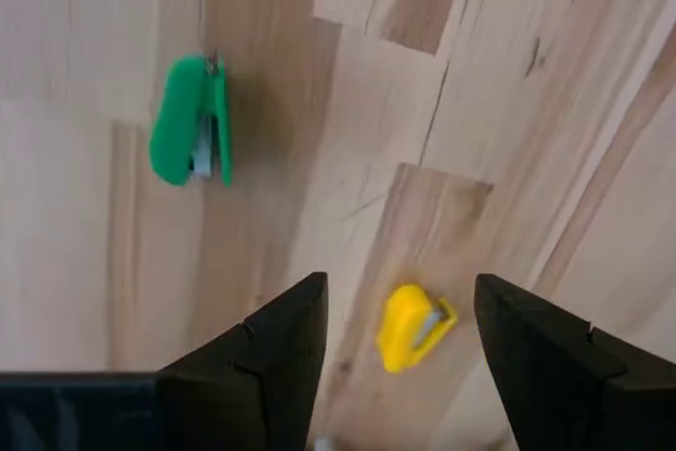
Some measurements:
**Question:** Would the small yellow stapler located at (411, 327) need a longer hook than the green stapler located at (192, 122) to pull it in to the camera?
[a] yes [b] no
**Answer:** [a]

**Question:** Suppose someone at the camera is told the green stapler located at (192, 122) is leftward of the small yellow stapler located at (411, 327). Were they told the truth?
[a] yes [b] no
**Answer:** [a]

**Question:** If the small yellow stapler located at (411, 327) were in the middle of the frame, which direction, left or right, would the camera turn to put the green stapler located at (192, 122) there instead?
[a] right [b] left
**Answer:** [b]

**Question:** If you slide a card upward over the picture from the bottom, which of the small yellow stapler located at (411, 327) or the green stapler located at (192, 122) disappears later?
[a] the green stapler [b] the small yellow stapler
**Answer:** [a]

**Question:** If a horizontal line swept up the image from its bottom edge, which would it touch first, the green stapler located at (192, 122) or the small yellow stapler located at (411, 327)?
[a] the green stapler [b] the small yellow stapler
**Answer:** [b]

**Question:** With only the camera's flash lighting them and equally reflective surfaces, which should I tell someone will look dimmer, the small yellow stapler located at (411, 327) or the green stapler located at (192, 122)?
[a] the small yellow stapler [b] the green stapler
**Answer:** [a]

